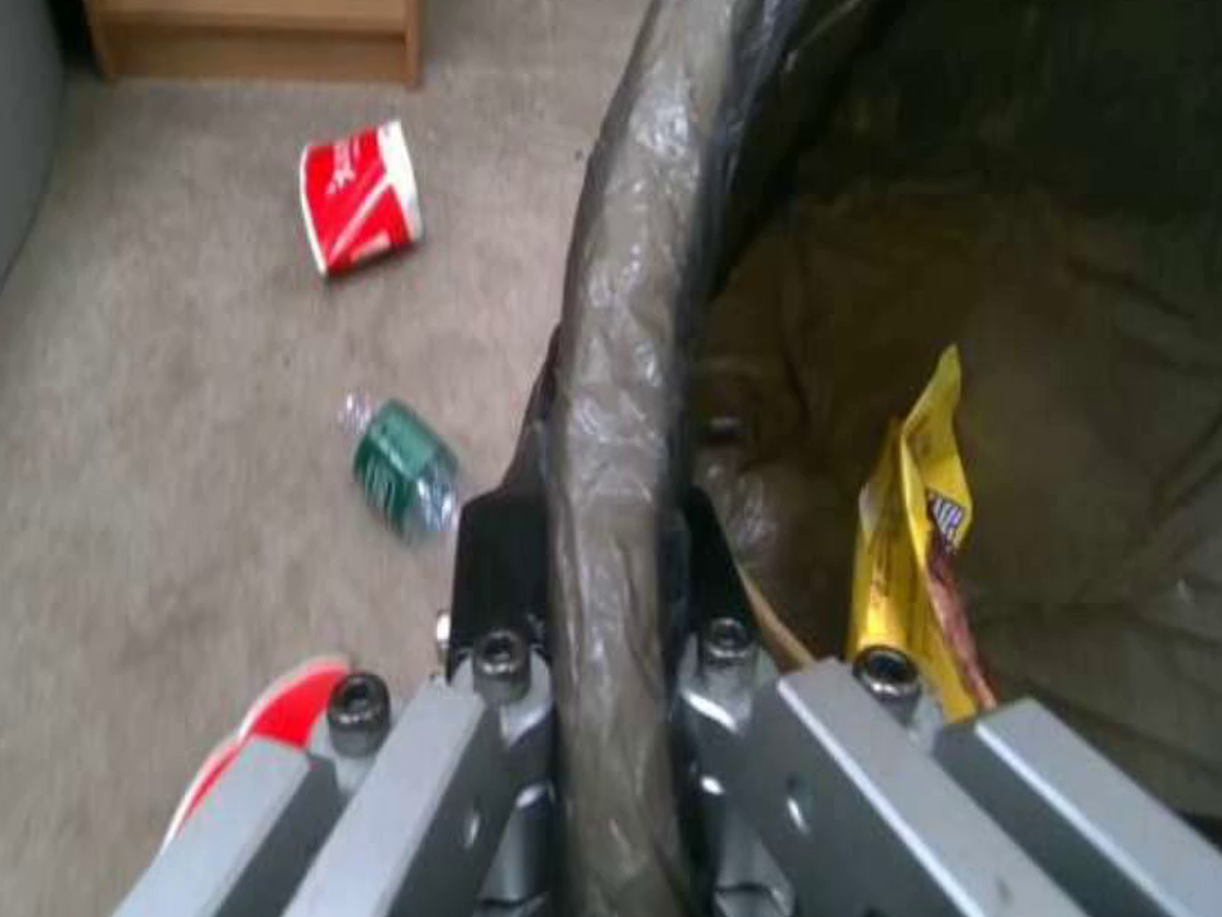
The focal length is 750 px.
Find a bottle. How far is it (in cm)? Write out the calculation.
Location: (403, 465)
Endpoints: (358, 483), (444, 440)
Span in the image = √((444 - 358)² + (483 - 440)²) = 96 px
True span ≈ 6.9 cm
Distance from the camera = focal length · true span / span in the image = 750 · 6.9 / 96 = 53.9 cm
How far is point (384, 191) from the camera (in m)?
0.713
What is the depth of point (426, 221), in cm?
78.8
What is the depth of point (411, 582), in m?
0.544
